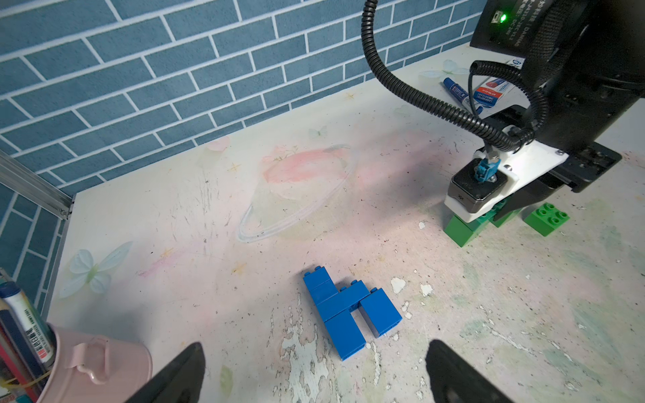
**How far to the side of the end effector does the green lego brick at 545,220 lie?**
Right by 31.0 cm.

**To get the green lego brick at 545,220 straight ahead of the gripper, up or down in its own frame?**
Down.

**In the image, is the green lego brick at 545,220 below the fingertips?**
No.

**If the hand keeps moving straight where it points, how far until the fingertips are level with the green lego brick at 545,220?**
20.7 cm.

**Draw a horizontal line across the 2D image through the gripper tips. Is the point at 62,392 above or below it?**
Below.

